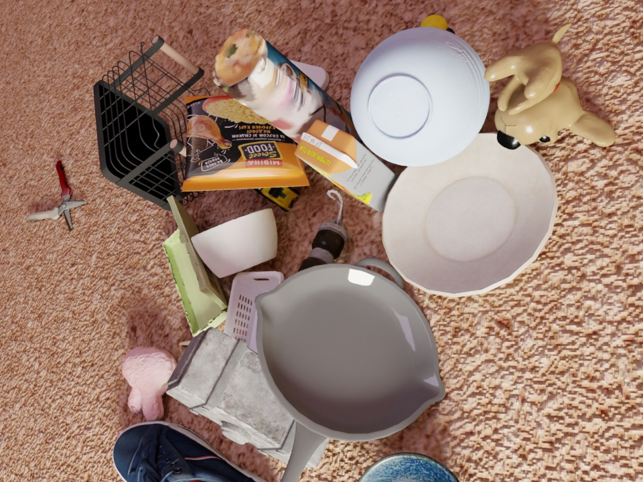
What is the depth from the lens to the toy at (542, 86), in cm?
61.3
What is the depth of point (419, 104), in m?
0.62
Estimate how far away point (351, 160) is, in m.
0.71
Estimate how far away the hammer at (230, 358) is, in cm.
72.0
